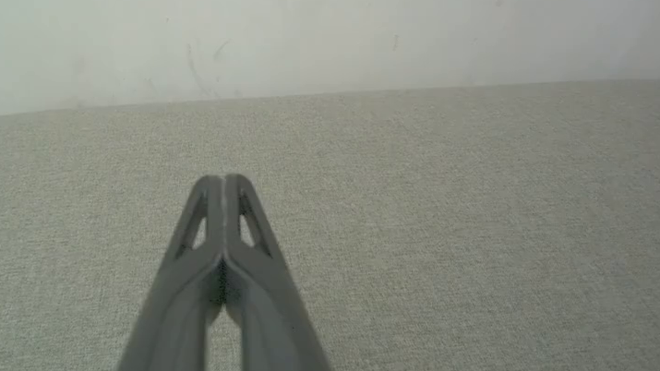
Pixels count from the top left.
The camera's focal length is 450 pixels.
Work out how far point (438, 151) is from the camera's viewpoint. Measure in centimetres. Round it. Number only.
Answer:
37
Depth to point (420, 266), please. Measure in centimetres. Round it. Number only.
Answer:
28
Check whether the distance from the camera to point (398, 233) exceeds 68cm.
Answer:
no
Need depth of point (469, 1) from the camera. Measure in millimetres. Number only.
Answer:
585
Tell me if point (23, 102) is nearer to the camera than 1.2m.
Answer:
yes
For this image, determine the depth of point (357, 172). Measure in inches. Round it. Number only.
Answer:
14
